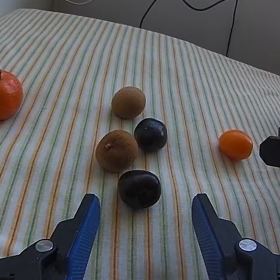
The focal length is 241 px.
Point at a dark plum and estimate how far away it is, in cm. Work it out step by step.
Position in the image: (139, 188)
Endpoints: (117, 189), (161, 189)
Span in the image = 161 − 117 = 44 px
Real span ≈ 2.4 cm
Distance from the camera = focal length × real span / span in the image = 241 × 2.4 / 44 = 13.1 cm
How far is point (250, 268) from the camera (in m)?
0.065
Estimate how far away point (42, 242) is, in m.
0.077
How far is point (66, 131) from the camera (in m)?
0.163
